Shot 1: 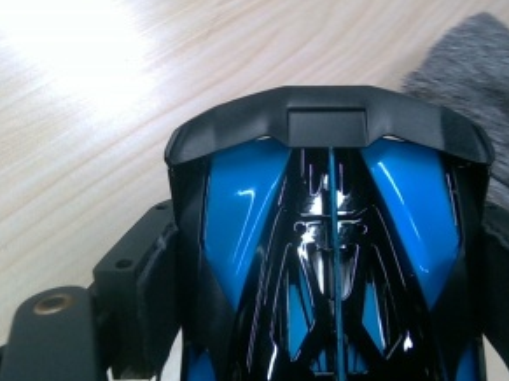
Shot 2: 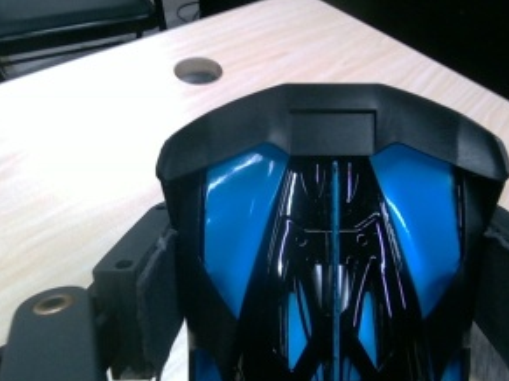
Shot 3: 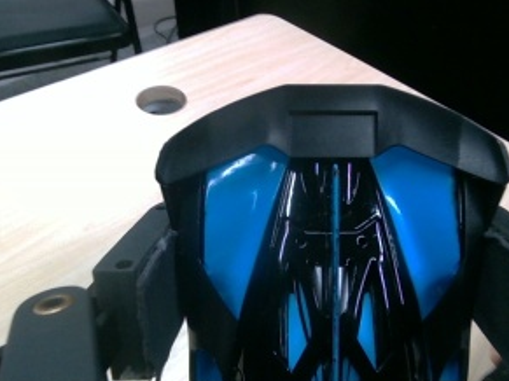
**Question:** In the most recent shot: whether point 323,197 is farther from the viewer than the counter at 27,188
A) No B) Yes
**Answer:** A

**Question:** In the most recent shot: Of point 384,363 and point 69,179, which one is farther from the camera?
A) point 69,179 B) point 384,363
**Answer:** A

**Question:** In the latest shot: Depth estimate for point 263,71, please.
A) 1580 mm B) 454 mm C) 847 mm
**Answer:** B

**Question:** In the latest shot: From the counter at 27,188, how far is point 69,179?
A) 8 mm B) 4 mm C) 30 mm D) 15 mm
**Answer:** C

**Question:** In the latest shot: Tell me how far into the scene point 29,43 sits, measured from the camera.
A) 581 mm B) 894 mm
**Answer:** B

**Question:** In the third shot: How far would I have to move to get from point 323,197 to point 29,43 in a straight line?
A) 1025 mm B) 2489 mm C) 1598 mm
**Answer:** A

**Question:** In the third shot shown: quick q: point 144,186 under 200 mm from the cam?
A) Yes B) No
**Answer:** B

